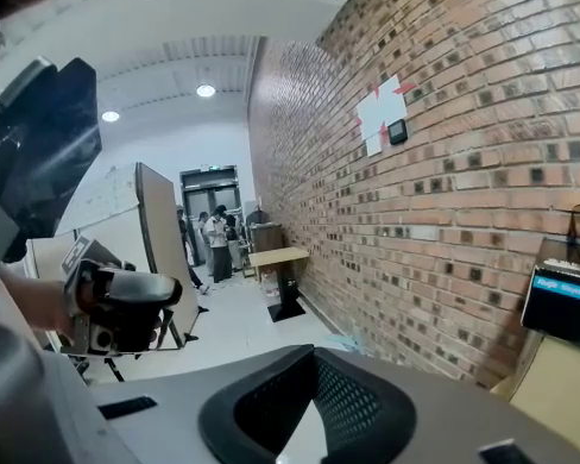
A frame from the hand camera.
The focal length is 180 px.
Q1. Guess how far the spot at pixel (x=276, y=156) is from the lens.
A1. 2615 millimeters.

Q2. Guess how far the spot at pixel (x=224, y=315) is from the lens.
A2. 2068 millimeters.

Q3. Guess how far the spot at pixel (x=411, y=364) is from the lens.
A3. 597 millimeters.

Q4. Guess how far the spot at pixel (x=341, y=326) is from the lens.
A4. 1273 millimeters.

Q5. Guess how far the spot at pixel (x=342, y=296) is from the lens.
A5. 1224 millimeters.

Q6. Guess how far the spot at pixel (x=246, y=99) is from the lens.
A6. 5543 millimeters.

